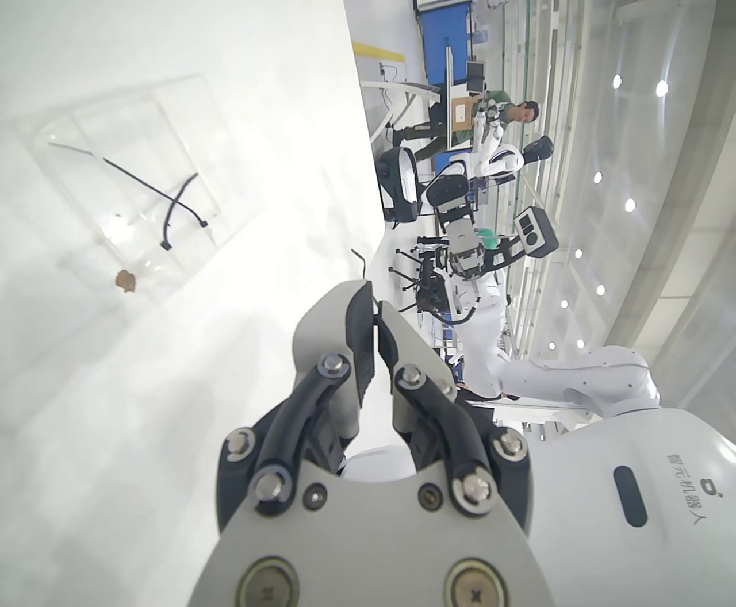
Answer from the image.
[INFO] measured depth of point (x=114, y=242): 15.4 centimeters.
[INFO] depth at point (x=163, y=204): 18.2 centimeters.
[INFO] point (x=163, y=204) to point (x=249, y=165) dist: 10.4 centimeters.
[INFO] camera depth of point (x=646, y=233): 387.4 centimeters.
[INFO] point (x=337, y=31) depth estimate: 42.7 centimeters.
